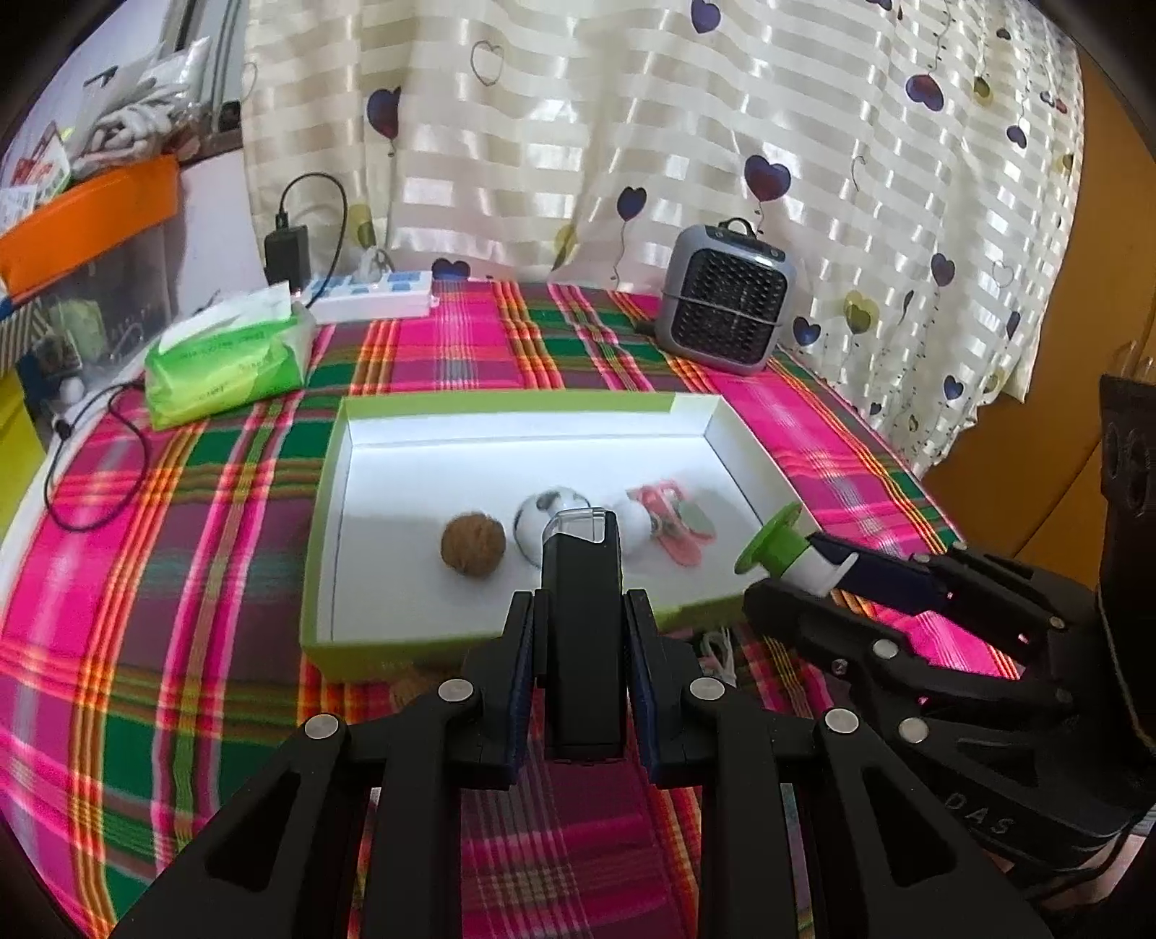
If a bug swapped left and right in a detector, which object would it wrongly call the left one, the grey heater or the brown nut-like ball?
the grey heater
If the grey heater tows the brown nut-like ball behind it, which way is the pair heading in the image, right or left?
right
